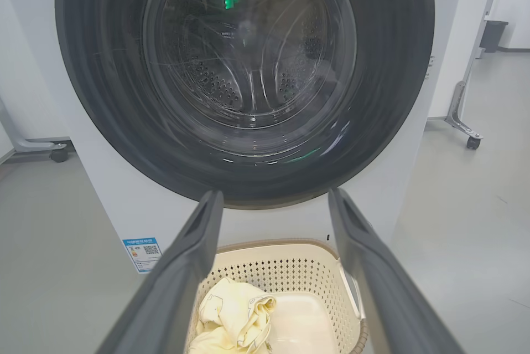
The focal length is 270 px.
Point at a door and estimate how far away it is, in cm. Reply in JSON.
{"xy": [273, 195], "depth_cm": 47.5}
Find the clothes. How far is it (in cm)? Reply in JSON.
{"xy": [234, 309], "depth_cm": 45.4}
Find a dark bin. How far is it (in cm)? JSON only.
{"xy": [493, 36], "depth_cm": 264.5}
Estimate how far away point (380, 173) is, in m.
0.523
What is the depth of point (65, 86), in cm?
38.1
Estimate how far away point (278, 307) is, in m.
0.560
